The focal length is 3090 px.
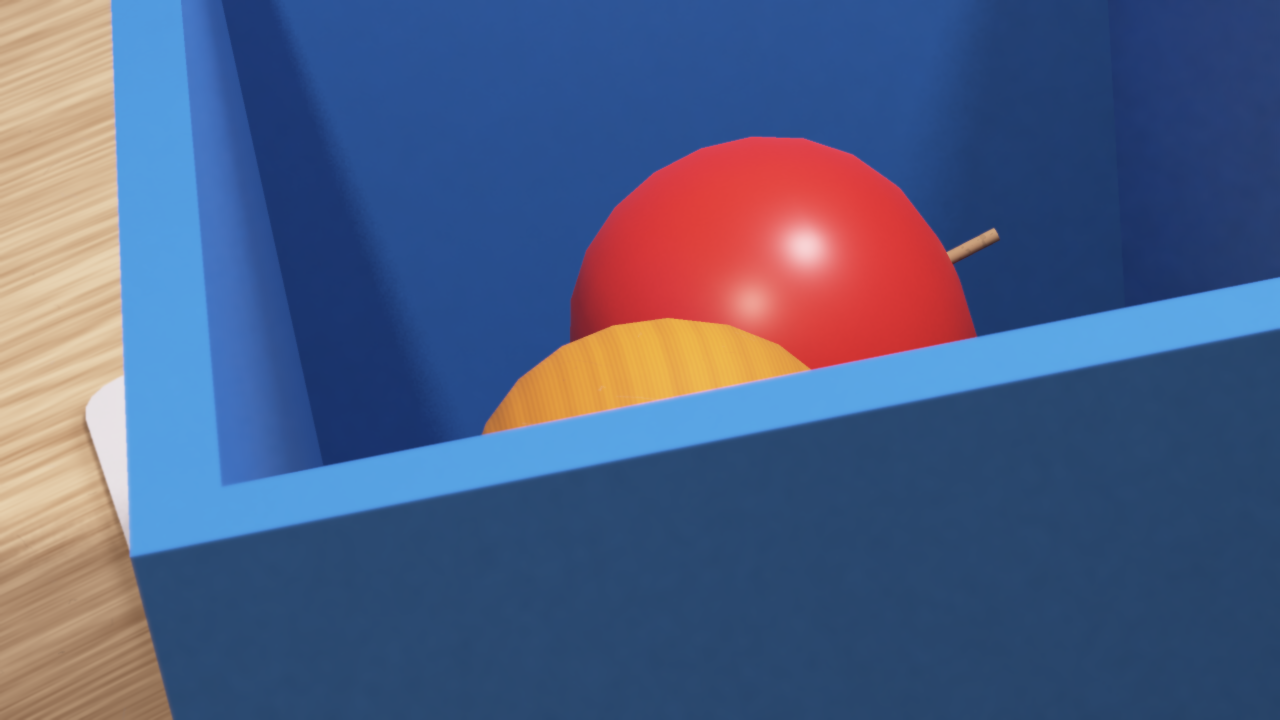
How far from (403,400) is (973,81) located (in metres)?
0.139

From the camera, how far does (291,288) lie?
646 mm

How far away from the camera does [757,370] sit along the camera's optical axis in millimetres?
442

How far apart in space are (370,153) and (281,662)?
30.2cm

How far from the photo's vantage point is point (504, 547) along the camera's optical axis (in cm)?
33.8

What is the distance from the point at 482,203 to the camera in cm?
64.3

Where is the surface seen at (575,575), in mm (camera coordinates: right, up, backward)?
(-7, -24, -341)

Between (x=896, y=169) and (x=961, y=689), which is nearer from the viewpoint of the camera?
(x=961, y=689)

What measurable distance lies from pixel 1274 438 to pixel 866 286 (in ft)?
0.612

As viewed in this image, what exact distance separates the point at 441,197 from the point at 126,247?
0.251m

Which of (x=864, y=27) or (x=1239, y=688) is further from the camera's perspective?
(x=864, y=27)

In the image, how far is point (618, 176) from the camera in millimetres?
645

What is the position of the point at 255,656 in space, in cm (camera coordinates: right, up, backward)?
(-4.2, -3.3, -34.0)

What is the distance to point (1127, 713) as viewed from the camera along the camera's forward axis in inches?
14.32

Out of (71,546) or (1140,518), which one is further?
(71,546)

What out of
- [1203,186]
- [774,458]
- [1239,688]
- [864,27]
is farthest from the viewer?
[864,27]

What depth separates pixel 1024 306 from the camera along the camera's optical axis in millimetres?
677

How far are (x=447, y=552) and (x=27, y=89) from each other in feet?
2.192

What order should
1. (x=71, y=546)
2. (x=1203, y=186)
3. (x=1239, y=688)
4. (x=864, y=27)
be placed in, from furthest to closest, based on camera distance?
(x=71, y=546)
(x=864, y=27)
(x=1203, y=186)
(x=1239, y=688)

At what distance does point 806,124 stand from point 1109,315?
30.3 cm

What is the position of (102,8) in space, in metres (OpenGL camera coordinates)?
(-0.178, 0.116, -1.021)

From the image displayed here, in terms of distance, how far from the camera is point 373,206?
639 mm

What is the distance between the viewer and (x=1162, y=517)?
35.0cm
